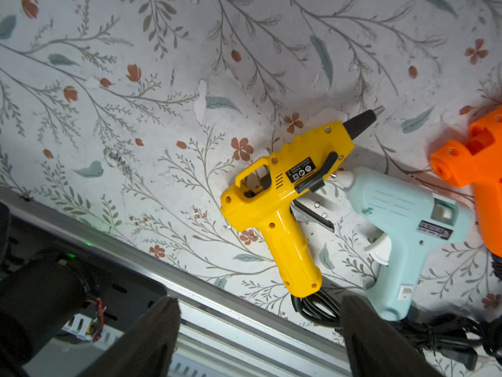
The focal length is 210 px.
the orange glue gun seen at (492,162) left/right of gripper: right
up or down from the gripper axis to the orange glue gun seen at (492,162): up
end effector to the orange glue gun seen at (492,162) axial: 3.1 in
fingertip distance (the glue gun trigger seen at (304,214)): 3.8 in
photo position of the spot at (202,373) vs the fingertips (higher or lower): lower
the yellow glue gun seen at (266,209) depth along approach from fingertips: 2.8 in
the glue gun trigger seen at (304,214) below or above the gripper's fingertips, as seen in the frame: above
